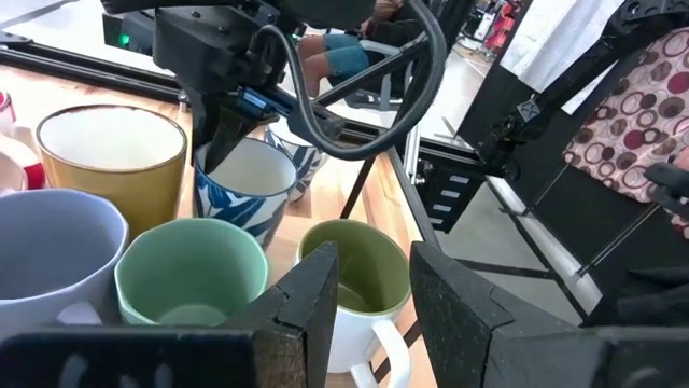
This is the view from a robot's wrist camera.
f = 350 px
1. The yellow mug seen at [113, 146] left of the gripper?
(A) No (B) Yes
(B) Yes
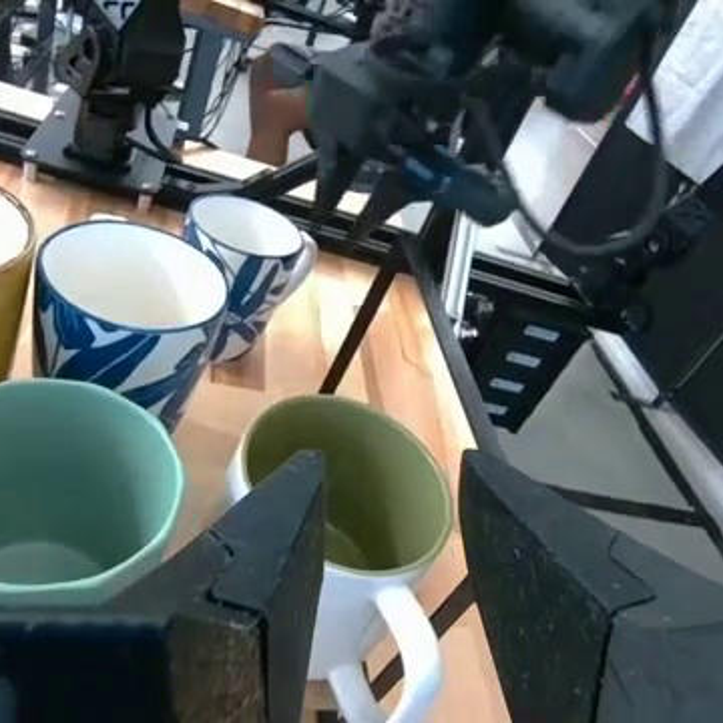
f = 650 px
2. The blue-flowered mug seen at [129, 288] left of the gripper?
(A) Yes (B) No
(A) Yes
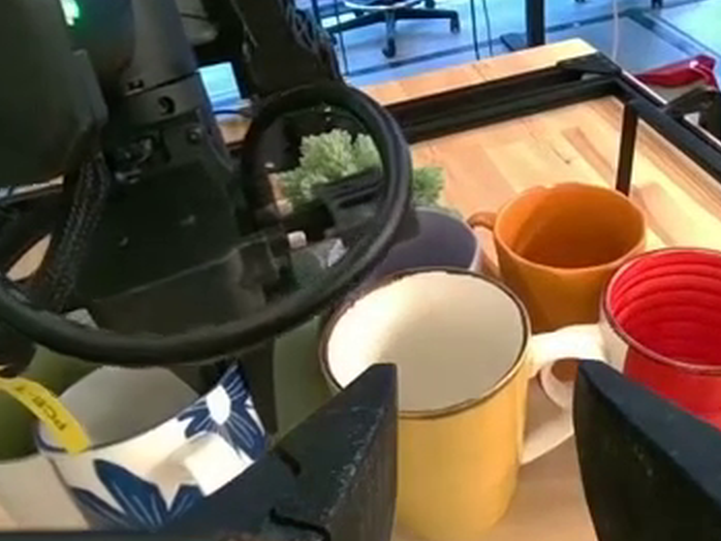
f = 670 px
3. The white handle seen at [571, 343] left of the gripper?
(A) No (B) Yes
(A) No
